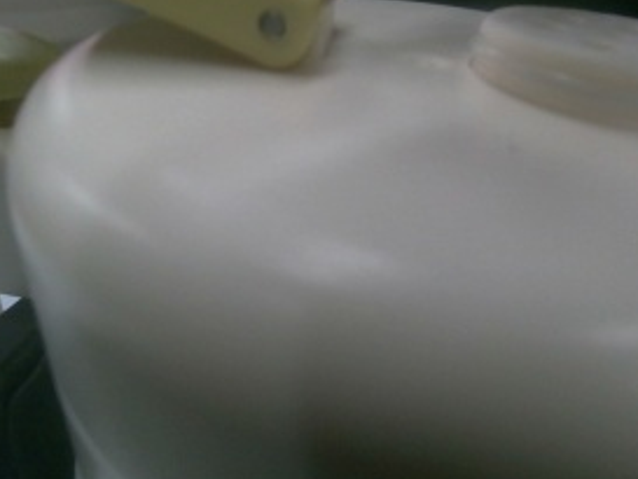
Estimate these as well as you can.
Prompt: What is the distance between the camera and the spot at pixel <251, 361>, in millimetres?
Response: About 44 millimetres.

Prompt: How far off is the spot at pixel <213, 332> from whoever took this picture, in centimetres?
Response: About 4 centimetres.

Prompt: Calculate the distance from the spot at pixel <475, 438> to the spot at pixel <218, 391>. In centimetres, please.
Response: About 2 centimetres.

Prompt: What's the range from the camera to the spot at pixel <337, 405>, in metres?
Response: About 0.04 metres.

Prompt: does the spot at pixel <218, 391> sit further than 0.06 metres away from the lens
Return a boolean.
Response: False

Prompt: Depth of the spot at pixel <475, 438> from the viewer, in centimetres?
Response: About 4 centimetres.

